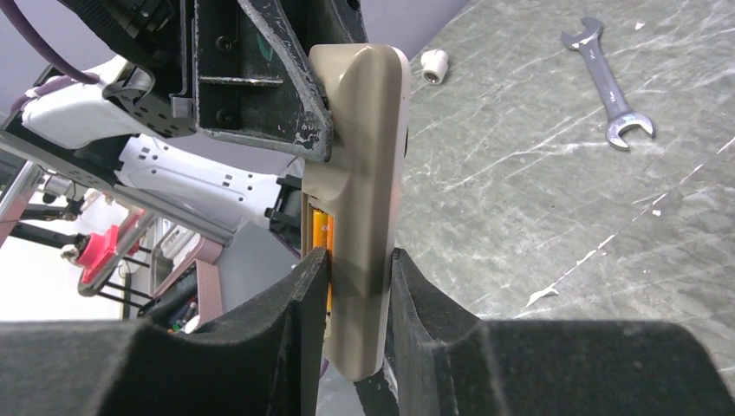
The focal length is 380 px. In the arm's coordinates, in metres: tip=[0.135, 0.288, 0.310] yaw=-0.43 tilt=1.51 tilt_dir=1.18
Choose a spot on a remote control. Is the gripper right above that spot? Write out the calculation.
Remote control: at (364, 165)
Going straight down, the gripper lands at: (563, 379)
Error right in the image ≈ 0.026 m, after correcting for the viewing angle (in raw pixels, the point is left of the landing spot)
Error up in the image ≈ 0.011 m
Image right, in the arm's axes = (cos(yaw), sin(yaw)) = (cos(-0.43), sin(-0.43)) = (0.909, -0.417)
Image up, in the arm's axes = (-sin(yaw), cos(yaw)) = (0.417, 0.909)
Move = error right · image right + error up · image up = 0.026 · (0.909, -0.417) + 0.011 · (0.417, 0.909) = (0.028, -0.001) m
New position = tip + move = (0.135, 0.288) + (0.028, -0.001) = (0.163, 0.287) m
Length of the move = √(0.028² + (-0.001)²) = 0.028 m
Lined up (within 0.02 m)? 0.028 ≥ 0.02, so no
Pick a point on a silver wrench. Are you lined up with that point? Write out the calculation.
Silver wrench: at (607, 82)
Going straight down, the gripper lands at: (563, 379)
Error right in the image ≈ 0.143 m
Error up in the image ≈ 0.312 m
Image right, in the arm's axes = (cos(yaw), sin(yaw)) = (cos(-0.43), sin(-0.43)) = (0.909, -0.417)
Image up, in the arm's axes = (-sin(yaw), cos(yaw)) = (0.417, 0.909)
Move = error right · image right + error up · image up = 0.143 · (0.909, -0.417) + 0.312 · (0.417, 0.909) = (0.260, 0.224) m
New position = tip + move = (0.135, 0.288) + (0.260, 0.224) = (0.395, 0.512) m
Length of the move = √(0.260² + 0.224²) = 0.343 m
Lined up (within 0.02 m)? 0.343 ≥ 0.02, so no
